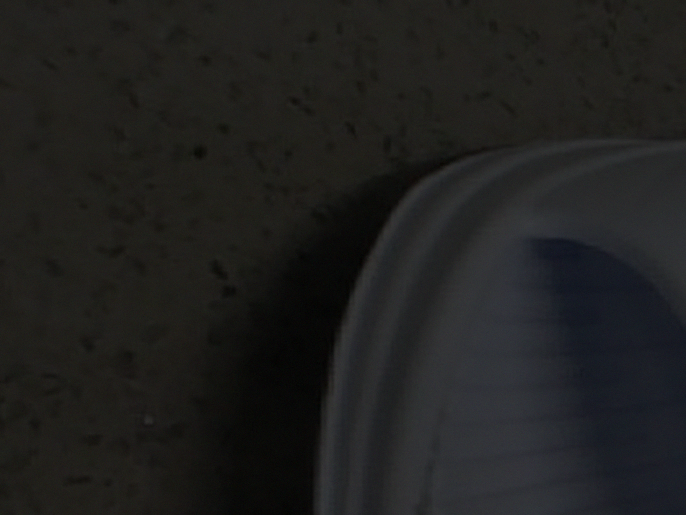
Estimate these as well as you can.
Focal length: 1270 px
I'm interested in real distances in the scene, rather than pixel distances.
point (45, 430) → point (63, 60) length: 0.04 m
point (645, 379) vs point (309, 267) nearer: Point (645, 379)
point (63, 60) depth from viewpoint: 0.15 m
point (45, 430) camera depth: 0.14 m
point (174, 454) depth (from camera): 0.14 m
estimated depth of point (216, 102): 0.16 m
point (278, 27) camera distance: 0.17 m
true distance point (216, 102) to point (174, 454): 0.05 m
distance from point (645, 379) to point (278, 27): 0.07 m
